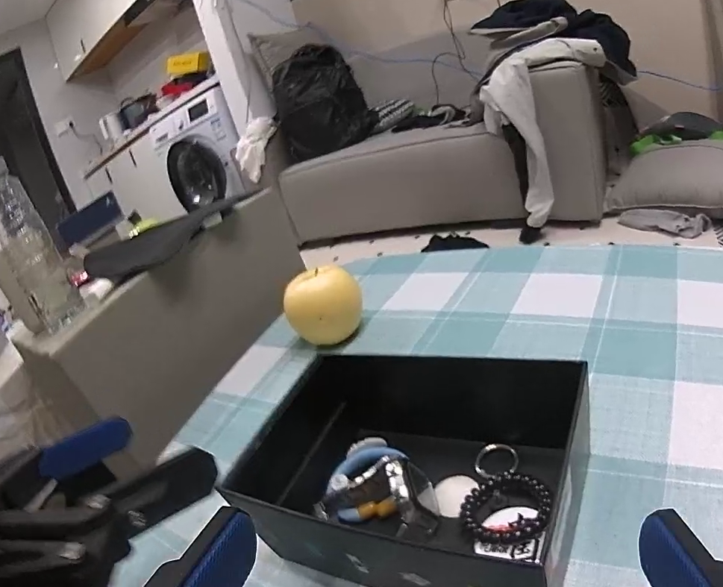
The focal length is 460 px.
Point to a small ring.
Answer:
(497, 459)

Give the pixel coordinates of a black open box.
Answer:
(571, 414)

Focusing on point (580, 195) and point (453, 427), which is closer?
point (453, 427)

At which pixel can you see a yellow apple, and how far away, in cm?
(323,303), 42.0 cm

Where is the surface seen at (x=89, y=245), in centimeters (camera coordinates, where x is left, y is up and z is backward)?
(97.2, 21.3, -143.3)

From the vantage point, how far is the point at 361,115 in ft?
5.543

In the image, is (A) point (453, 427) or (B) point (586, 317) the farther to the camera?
(B) point (586, 317)

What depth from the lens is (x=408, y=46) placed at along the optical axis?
172.8 cm

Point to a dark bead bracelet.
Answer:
(508,496)

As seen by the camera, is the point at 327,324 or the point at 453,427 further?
the point at 327,324

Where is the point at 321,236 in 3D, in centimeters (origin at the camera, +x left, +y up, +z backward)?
(16.0, 23.0, -182.6)

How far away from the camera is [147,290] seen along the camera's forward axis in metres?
0.470

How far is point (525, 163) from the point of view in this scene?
1.251 metres

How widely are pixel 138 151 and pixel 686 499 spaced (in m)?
2.908

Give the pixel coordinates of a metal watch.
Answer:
[389, 485]

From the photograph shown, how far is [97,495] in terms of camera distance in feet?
0.376

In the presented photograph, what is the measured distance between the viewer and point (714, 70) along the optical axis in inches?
49.26

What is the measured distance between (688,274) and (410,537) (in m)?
0.353

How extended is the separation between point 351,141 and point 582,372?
1.605m

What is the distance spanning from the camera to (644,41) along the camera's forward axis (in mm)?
1366

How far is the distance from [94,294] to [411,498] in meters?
0.415

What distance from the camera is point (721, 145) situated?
43.27 inches
